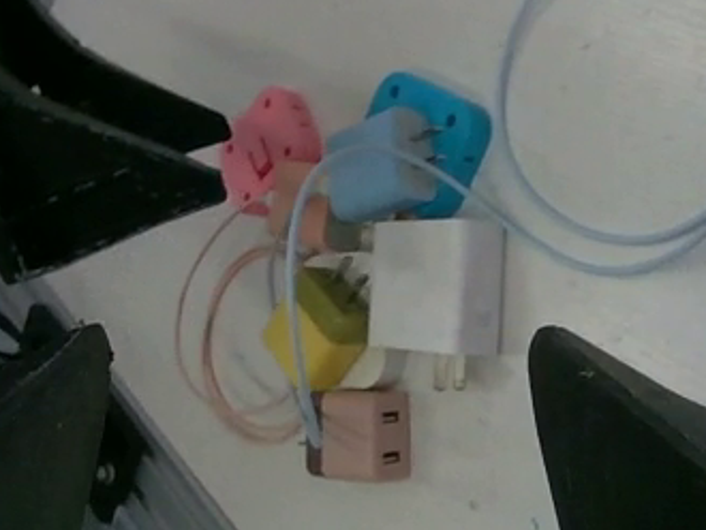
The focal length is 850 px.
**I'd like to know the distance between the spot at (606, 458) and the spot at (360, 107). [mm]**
341

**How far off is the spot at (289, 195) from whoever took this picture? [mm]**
422

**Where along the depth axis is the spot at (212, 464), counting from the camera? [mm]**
502

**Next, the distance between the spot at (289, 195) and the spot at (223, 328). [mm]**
118

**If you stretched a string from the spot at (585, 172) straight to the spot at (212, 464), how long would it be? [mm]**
287

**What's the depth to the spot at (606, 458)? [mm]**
110

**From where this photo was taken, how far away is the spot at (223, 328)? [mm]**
502

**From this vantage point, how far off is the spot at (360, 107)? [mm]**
433

